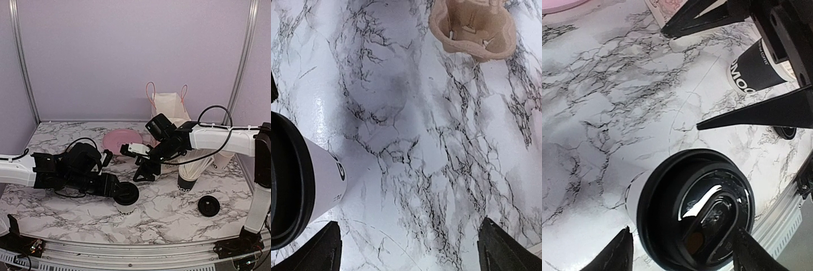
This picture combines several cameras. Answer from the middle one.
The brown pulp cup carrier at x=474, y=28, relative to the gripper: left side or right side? right
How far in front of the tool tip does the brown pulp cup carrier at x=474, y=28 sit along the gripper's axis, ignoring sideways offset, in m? 0.21
